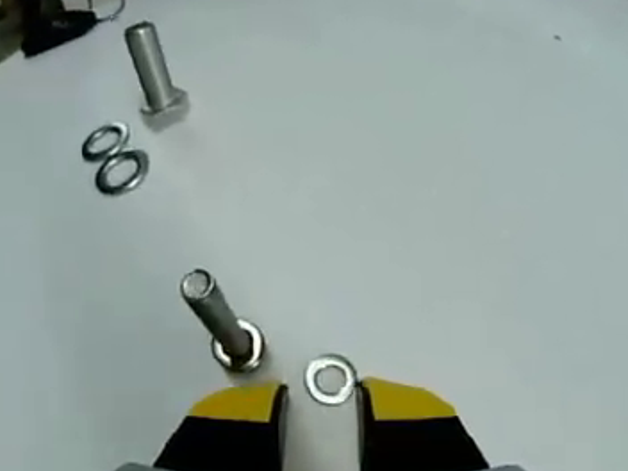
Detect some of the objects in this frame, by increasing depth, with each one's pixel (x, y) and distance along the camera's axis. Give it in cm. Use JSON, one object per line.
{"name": "silver metal bolt", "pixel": [238, 345], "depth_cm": 12.1}
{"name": "silver metal washer", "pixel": [254, 361], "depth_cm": 13.1}
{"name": "silver metal washer", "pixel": [316, 366], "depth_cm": 13.4}
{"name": "silver metal bolt", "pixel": [145, 49], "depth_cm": 19.1}
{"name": "silver metal washer", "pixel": [140, 159], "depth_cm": 21.0}
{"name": "silver metal washer", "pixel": [118, 129], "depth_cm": 23.1}

